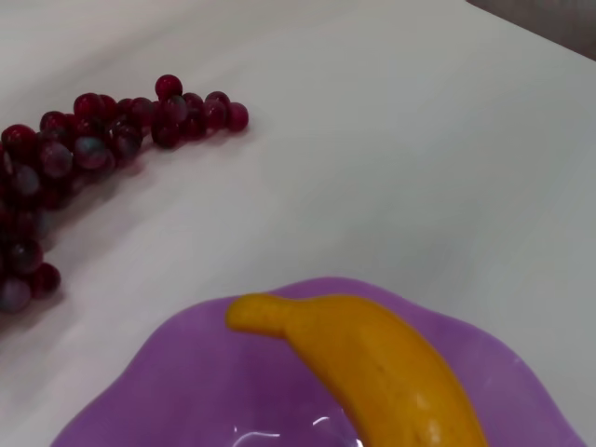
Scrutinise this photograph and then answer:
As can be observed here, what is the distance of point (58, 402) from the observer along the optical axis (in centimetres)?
27.4

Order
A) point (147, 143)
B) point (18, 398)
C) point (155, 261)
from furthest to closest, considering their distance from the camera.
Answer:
point (147, 143) → point (155, 261) → point (18, 398)

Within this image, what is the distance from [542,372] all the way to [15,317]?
0.277 metres

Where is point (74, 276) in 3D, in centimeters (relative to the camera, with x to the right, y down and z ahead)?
(-12.8, 2.9, 31.7)

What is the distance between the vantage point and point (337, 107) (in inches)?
16.22

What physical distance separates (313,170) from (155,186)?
102mm

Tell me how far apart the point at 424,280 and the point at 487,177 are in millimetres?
97

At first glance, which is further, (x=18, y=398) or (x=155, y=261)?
(x=155, y=261)

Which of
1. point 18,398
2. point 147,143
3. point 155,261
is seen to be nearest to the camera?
point 18,398

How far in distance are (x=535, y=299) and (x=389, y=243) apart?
8.7 centimetres

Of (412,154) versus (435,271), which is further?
(412,154)

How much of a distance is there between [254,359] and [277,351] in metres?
0.012

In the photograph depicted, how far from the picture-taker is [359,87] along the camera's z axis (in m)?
0.427

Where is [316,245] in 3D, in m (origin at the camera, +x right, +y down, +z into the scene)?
(0.007, 0.012, 0.336)

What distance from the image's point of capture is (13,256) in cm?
28.0

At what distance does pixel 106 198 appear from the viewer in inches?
13.83

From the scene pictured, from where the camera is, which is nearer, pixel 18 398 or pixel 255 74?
pixel 18 398

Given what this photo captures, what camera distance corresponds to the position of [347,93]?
1.384 feet

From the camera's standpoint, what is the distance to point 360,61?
445mm

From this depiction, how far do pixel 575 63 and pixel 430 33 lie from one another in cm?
11.7

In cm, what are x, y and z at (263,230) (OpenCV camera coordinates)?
(-2.5, 0.3, 34.1)

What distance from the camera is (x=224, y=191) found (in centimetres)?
35.9

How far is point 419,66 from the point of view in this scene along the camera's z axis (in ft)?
1.458
